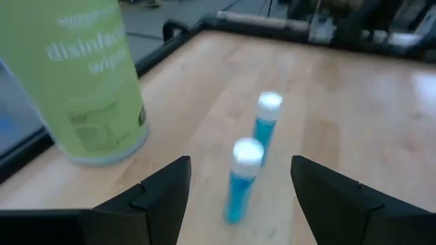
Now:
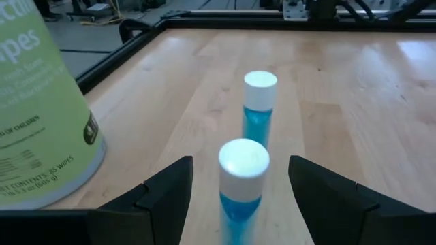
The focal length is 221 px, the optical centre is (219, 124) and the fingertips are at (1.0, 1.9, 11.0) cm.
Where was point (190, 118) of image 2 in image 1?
[214, 115]
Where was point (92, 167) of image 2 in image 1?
[140, 141]
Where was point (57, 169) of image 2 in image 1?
[120, 139]
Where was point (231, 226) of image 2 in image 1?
[235, 190]
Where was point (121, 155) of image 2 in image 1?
[160, 136]
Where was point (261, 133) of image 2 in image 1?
[265, 137]
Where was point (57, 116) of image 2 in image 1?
[126, 103]
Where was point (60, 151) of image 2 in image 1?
[123, 127]
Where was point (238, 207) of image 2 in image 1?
[240, 180]
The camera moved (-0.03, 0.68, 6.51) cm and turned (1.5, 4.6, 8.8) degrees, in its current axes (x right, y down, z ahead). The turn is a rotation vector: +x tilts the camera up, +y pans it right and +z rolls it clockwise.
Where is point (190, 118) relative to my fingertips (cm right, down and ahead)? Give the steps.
Match in image 1: (214, 115)
Lens distortion: small
Corrected for the turn = (214, 115) rotated by (-1.5, -4.6, -8.8) degrees = (195, 123)
Shift in x = 195 - 190 = 5 px, too small to triangulate
Estimated depth: about 26.8 cm
Right of the camera = (x - centre x) * depth / focal length = (190 - 219) * 26.8 / 221 = -3.5 cm
Down from the camera = (y - centre y) * depth / focal length = (118 - 124) * 26.8 / 221 = -0.7 cm
From the fingertips = (right, down, depth) - fingertips = (-3.5, -0.7, 26.8) - (1.0, 1.9, 11.0) = (-4.5, -2.6, 15.8) cm
Would closing now pinch that exact spot? no
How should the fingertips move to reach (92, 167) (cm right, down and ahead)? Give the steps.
Match in image 1: (140, 141)
Lens distortion: small
Corrected for the turn = (140, 141) rotated by (-1.5, -4.6, -8.8) degrees = (123, 161)
Shift in x = 123 - 92 = 31 px
Pixels from centre = 123 - 219 = -96 px
Depth = (focal length * move right - pixels from centre * move ahead) / shift = (221 * (-0.03) - (-96) * 6.51) / 31 = (-6.63 - (-624.96)) / 31 = 618.33 / 31 = 19.9 cm
Right of the camera = (x - centre x) * depth / focal length = (92 - 219) * 19.9 / 221 = -11.4 cm
Down from the camera = (y - centre y) * depth / focal length = (167 - 124) * 19.9 / 221 = 3.9 cm
From the fingertips = (right, down, depth) - fingertips = (-11.4, 3.9, 19.9) - (1.0, 1.9, 11.0) = (-12.4, 2.0, 8.9) cm
Would closing now pinch that exact spot? no
